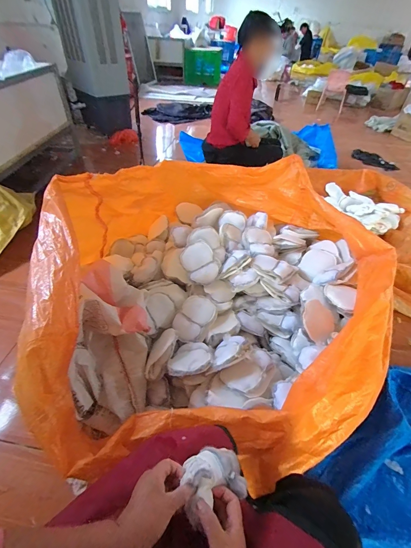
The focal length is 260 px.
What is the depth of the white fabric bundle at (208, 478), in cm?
44.0
